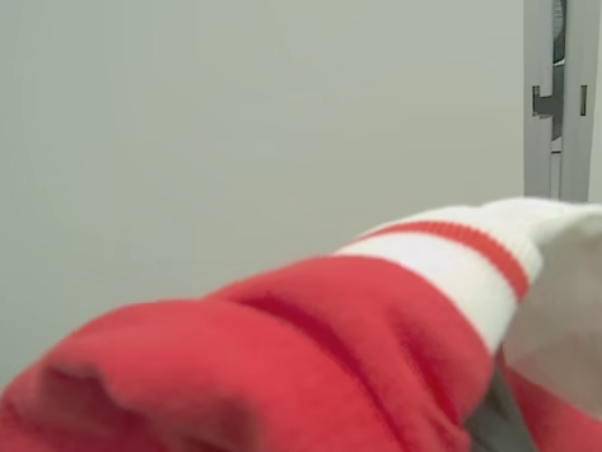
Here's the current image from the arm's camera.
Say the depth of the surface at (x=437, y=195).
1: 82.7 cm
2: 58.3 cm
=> 1
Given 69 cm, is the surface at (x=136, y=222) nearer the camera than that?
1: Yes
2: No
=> 2
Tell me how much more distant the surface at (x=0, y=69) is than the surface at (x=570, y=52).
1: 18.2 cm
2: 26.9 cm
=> 1
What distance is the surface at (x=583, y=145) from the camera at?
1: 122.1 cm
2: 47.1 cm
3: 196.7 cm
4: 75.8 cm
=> 4
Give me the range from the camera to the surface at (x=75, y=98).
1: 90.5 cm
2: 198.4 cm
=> 1
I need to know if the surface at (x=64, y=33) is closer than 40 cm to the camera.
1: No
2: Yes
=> 1
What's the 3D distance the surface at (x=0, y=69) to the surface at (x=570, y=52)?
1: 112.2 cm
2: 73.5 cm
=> 2
